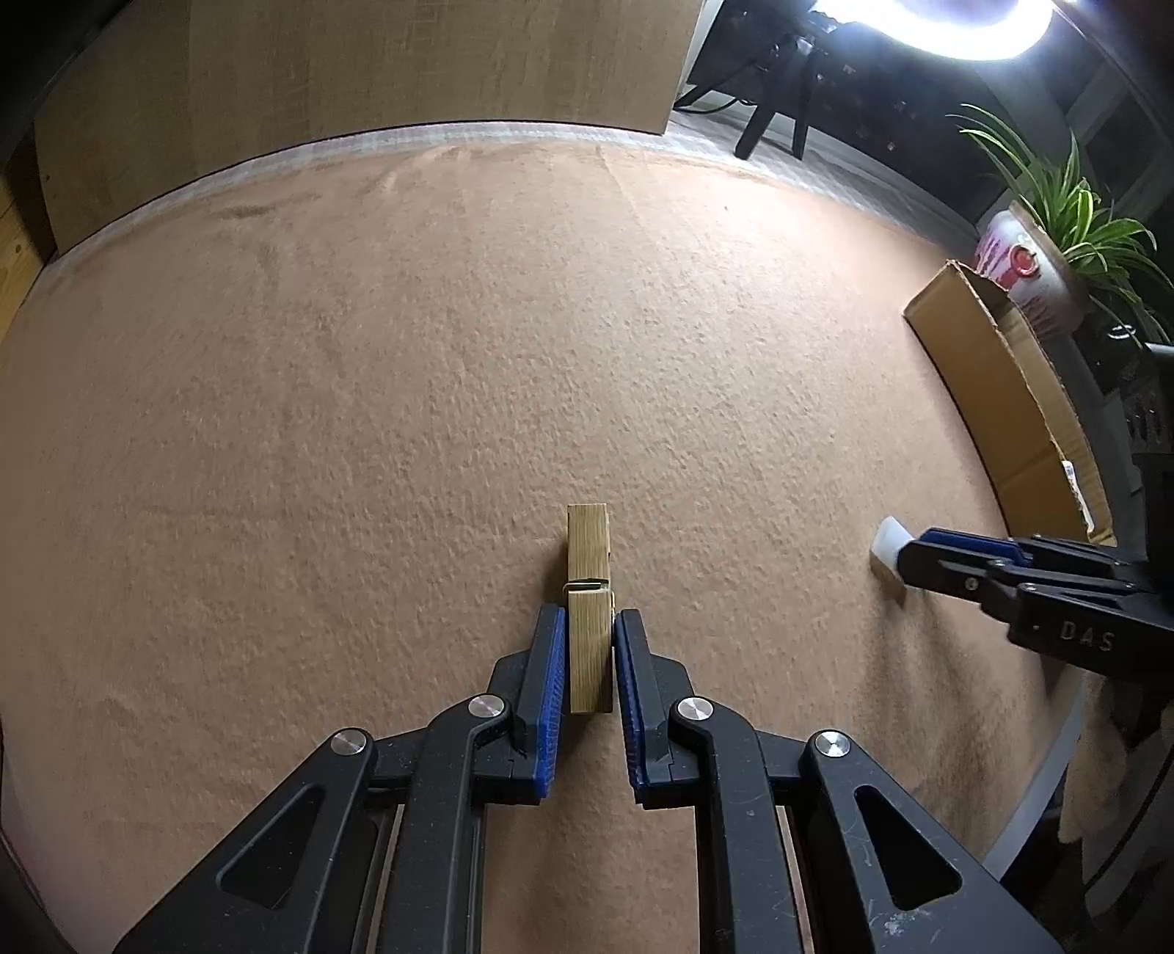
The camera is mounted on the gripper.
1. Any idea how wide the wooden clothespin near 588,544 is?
Something like 0.5 inches.
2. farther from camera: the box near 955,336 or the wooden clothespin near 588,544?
The box is farther.
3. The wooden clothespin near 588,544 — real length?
It's about 2.3 inches long.
